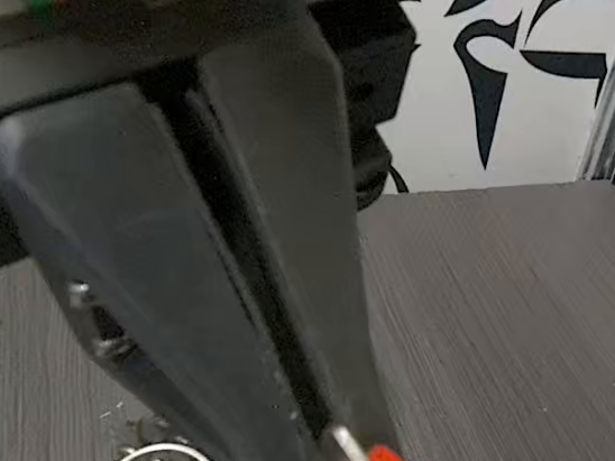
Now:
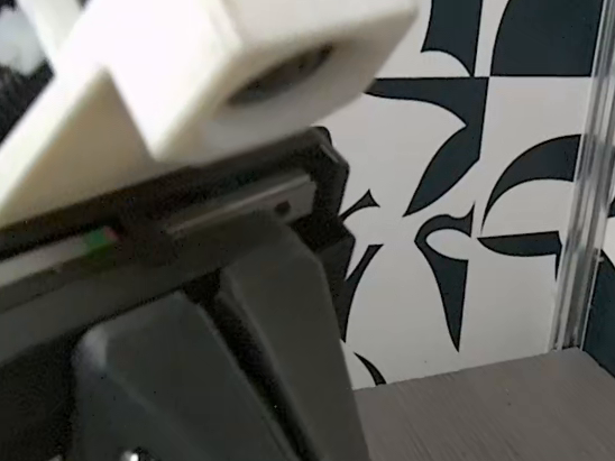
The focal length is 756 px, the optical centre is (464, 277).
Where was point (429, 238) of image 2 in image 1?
[469, 43]
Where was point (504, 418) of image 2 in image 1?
[527, 241]
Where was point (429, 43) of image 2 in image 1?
out of view
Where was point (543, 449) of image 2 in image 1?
[564, 276]
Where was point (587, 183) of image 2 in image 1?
out of view
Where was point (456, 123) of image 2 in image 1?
out of view
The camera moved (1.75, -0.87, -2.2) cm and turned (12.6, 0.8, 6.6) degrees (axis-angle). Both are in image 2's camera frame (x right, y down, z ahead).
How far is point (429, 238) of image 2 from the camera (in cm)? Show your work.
Same point in image 1: (469, 43)
Lens distortion: small, but non-square pixels can throw off triangulation
Depth by eye ~ 82.4 cm
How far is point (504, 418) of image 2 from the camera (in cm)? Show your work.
Same point in image 1: (527, 241)
Lens distortion: small, but non-square pixels can throw off triangulation
Depth by eye ~ 76.0 cm
